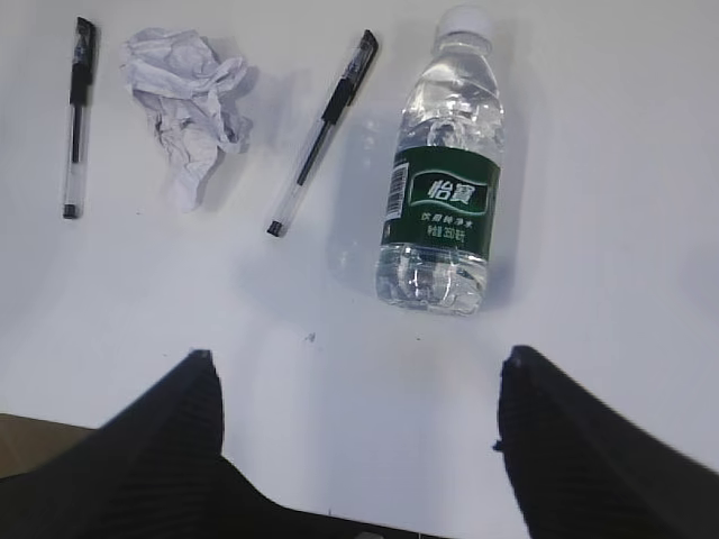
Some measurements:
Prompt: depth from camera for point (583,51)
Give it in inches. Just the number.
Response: 13.7

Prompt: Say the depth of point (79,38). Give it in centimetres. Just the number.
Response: 39.9

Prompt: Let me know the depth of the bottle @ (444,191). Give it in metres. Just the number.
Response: 0.284

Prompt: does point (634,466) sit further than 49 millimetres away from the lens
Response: Yes

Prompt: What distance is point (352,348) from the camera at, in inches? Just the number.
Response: 13.1

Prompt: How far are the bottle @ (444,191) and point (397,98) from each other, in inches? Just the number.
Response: 4.2

